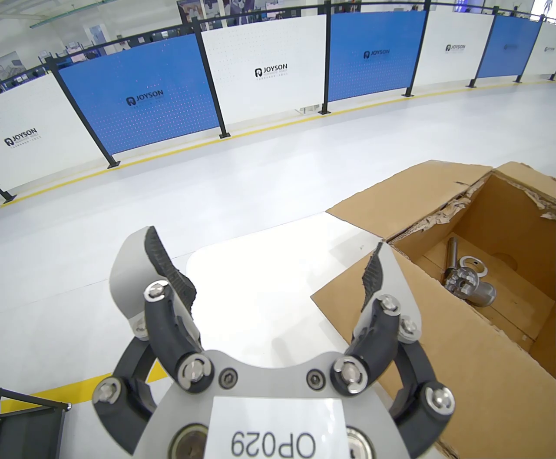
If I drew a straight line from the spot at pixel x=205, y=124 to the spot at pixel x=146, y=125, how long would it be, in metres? My estimate is 0.67 metres.
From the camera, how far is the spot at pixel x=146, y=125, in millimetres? Approximately 2318 millimetres.
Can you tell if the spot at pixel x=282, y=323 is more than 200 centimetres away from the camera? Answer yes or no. no
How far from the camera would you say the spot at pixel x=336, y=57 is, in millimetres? I'd say 2447 millimetres.
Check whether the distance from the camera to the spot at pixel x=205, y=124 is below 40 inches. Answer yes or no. no
